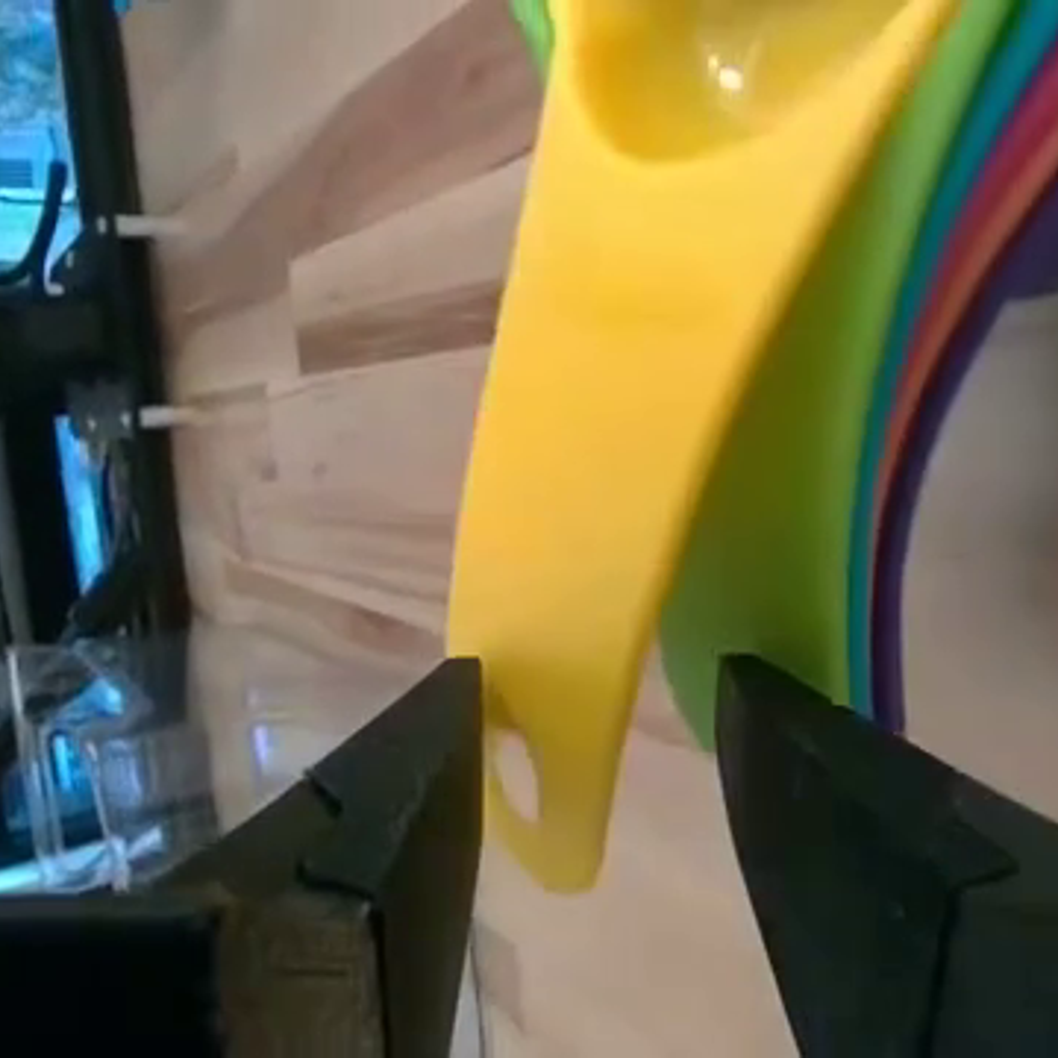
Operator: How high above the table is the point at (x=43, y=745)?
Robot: 96 mm
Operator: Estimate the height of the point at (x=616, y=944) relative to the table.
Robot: 0 mm
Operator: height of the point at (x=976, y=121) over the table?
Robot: 65 mm
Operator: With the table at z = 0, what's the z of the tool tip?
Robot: 77 mm
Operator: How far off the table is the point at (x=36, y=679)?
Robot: 96 mm
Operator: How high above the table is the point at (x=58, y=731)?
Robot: 89 mm
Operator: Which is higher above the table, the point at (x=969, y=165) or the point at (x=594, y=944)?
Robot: the point at (x=969, y=165)
